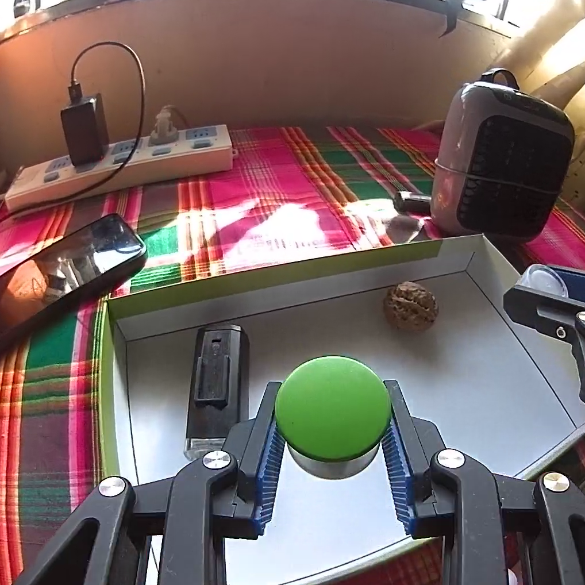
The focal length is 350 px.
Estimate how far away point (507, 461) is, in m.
0.156
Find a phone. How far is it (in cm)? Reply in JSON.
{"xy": [102, 254], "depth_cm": 21.0}
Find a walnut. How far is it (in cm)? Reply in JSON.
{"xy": [409, 306], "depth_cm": 19.1}
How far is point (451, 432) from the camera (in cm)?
16.7
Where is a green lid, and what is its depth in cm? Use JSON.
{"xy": [332, 410], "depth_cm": 9.6}
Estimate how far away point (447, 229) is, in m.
0.276
